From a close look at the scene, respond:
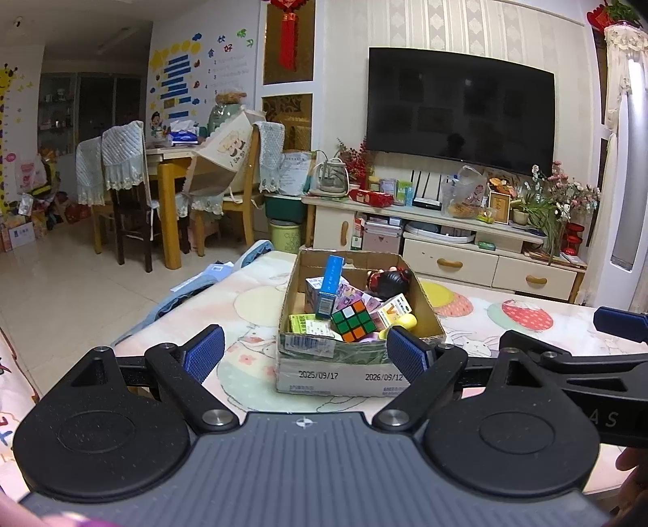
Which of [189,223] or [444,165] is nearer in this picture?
[444,165]

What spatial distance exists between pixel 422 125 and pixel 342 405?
1636mm

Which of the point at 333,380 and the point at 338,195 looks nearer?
the point at 333,380

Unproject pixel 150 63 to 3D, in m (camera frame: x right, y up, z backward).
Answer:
(-1.497, 1.819, -2.103)

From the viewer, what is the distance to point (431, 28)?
133.0 centimetres

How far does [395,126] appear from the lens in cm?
160.2

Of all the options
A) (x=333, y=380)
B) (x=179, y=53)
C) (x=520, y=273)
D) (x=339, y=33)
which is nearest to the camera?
(x=333, y=380)

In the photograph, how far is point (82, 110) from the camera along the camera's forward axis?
2.879 metres

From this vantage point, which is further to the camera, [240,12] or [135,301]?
[240,12]

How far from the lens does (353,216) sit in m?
1.619

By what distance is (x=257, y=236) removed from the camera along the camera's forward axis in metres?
2.050

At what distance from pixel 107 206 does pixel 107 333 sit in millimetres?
780

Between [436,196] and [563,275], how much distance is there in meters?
0.932

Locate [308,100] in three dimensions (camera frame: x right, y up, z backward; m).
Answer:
(-0.005, 1.009, -1.769)

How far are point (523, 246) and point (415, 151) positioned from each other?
845 mm

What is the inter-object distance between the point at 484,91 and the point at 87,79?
4583mm

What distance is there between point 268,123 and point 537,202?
1653 millimetres

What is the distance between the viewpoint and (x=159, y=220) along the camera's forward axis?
64.86 inches

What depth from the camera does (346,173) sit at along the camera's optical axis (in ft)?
5.520

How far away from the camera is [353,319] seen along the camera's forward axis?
453 mm

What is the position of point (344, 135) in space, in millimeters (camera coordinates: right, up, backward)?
(223, 755, -1768)

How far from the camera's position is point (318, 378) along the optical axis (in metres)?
0.370

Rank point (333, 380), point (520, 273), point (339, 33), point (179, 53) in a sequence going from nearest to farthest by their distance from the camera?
point (333, 380) → point (520, 273) → point (339, 33) → point (179, 53)
